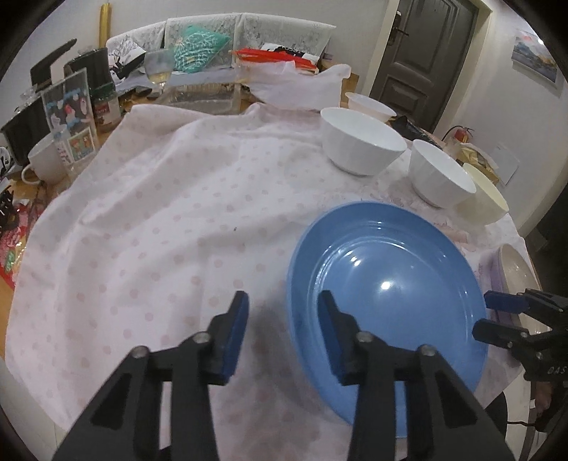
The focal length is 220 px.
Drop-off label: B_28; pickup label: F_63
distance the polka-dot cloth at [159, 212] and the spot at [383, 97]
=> 2.184 m.
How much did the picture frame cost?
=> Can't tell from the photo.
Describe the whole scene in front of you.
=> A table covered with a pale polka-dot cloth has a large blue plate on it and several bowls along its right side. Black gripper fingers reach in from the bottom, and another black robot gripper is at the right edge. Behind the table are a seat with light cushions and a dark door.
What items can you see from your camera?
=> I can see a blue plate, several bowls, a polka-dot tablecloth, a mug, a photo frame, a teal patterned cloth and a dark door.
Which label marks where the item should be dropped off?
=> The item should be dropped off at B_28.
